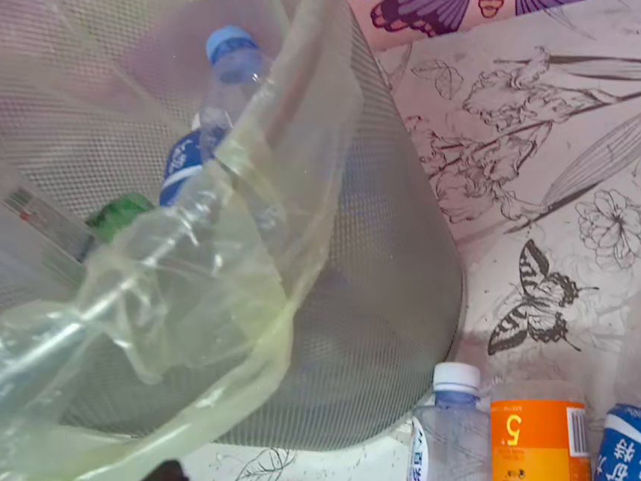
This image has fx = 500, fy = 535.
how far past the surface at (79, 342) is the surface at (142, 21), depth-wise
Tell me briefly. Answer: About 0.197 m further away.
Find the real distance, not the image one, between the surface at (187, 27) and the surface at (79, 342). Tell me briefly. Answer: Roughly 0.252 m.
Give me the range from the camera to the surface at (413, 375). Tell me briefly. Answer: 0.337 m, roughly.
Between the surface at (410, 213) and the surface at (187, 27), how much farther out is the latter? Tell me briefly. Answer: About 0.057 m further away.
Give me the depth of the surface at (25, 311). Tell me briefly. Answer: 0.145 m or so.
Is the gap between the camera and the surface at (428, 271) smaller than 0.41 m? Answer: Yes.
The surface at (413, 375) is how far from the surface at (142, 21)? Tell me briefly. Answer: Best guess: 0.272 m.
